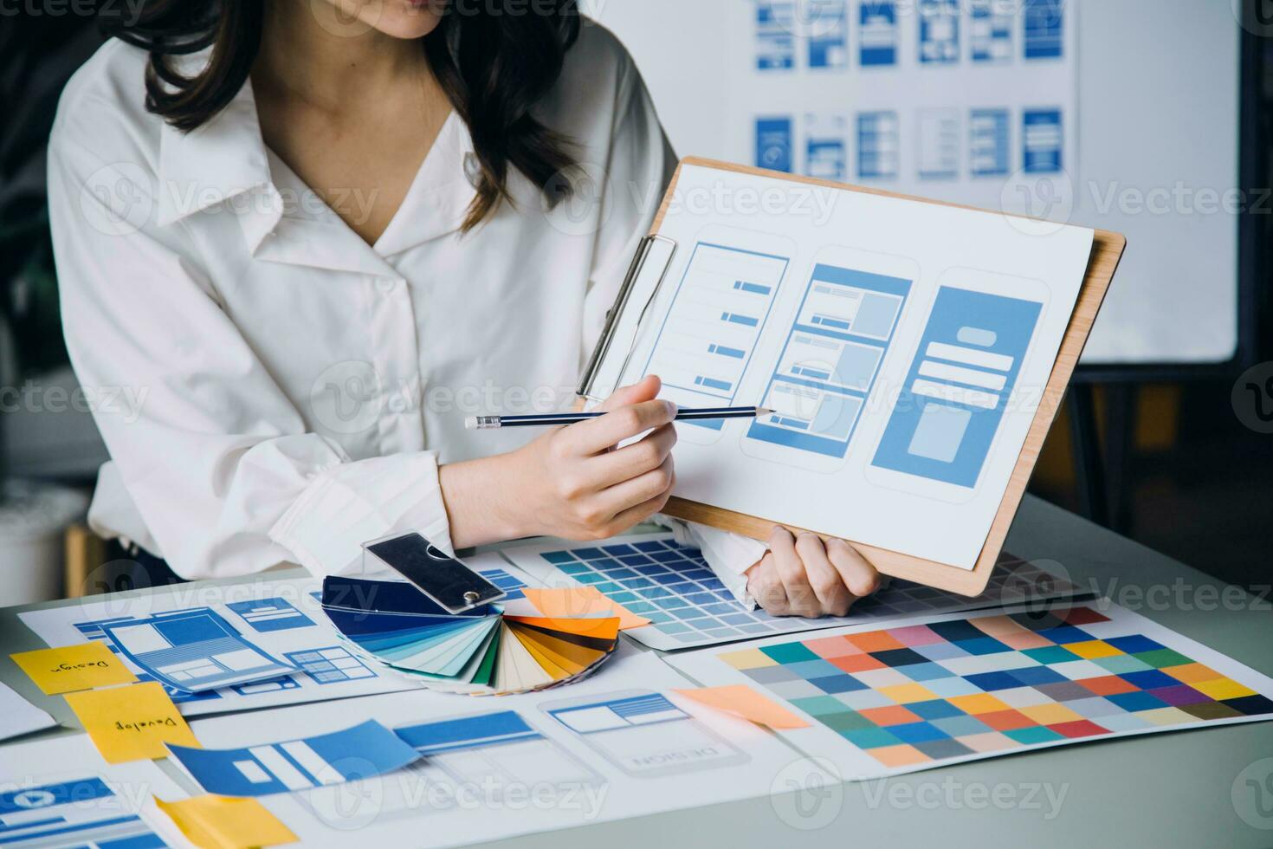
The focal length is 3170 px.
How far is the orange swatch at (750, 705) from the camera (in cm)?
171.2
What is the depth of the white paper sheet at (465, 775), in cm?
165.3
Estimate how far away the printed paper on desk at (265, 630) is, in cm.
180.1
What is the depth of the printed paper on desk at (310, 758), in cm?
164.8
